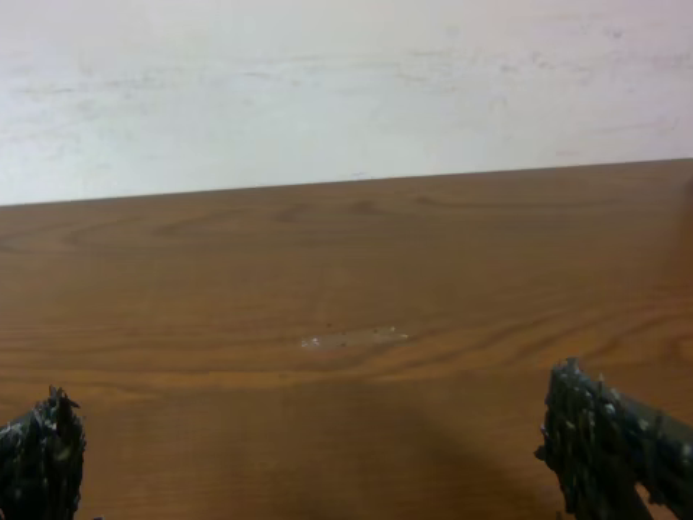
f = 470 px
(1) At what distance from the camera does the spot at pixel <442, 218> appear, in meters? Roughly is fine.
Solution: Approximately 0.53 m.
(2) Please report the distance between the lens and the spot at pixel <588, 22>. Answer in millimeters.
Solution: Approximately 558 mm.
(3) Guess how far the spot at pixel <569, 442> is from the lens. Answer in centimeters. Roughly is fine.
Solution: Approximately 9 cm.
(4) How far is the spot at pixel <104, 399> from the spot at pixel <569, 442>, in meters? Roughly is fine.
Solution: Approximately 0.30 m.
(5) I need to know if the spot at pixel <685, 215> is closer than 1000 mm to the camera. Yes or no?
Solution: Yes.
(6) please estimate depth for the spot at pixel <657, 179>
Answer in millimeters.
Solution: Approximately 613 mm.
